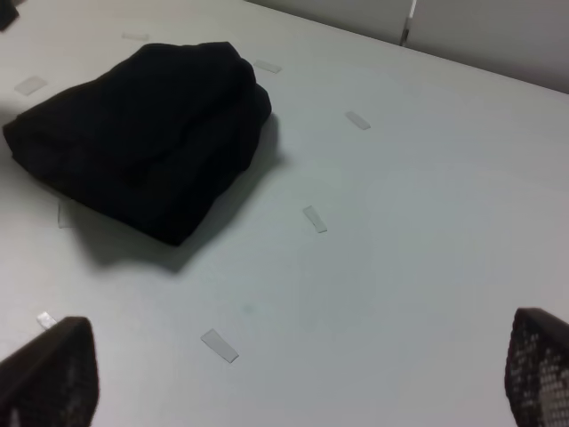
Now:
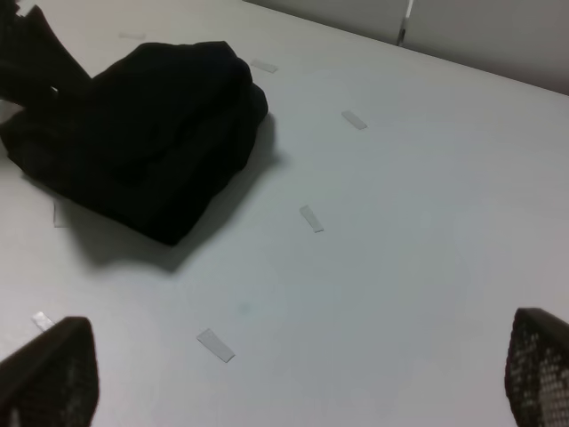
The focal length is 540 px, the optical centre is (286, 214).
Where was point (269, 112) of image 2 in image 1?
[273, 112]
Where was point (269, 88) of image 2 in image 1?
[273, 89]
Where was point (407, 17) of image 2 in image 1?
[410, 17]
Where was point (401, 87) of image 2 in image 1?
[404, 87]
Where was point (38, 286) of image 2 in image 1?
[43, 286]
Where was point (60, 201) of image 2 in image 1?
[65, 202]
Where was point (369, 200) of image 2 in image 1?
[372, 200]
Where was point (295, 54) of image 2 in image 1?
[298, 54]
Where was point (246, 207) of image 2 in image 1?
[250, 208]
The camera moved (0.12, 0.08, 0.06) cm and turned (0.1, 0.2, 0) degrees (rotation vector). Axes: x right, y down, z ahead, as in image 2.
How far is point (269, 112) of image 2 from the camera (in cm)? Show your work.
Match in image 1: (273, 112)
Lens distortion: small
Corrected for the turn = (273, 112) rotated by (-0.1, -0.2, 0) degrees = (271, 113)
Parallax in x = 271 - 269 = 2 px, too small to triangulate
Estimated depth ≈ 55.9 cm
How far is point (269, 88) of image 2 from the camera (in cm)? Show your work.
Match in image 1: (273, 89)
Lens distortion: small
Corrected for the turn = (273, 89) rotated by (-0.1, -0.2, 0) degrees = (271, 90)
Parallax in x = 271 - 269 = 2 px, too small to triangulate
Estimated depth ≈ 58.5 cm
